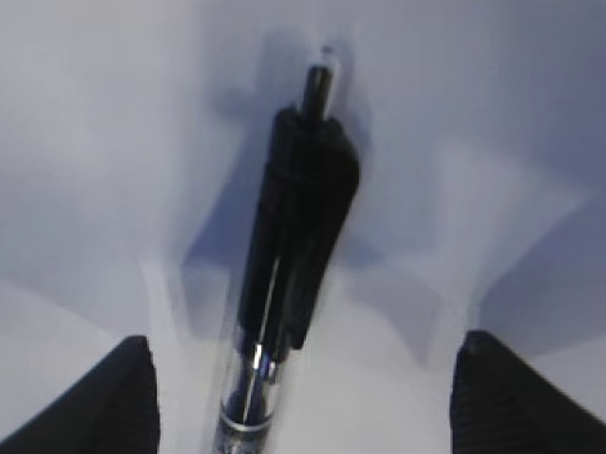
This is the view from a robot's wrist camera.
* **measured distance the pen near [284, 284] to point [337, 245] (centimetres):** 1.4
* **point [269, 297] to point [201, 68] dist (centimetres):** 4.2
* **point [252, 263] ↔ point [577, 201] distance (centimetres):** 5.8
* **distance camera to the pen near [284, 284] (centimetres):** 11.4
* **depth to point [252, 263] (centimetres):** 11.5
